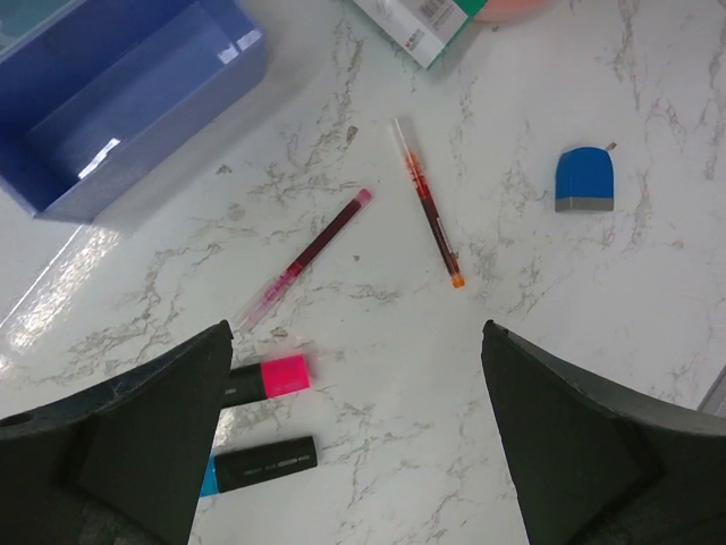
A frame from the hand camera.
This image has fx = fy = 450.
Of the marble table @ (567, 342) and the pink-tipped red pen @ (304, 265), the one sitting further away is the marble table.
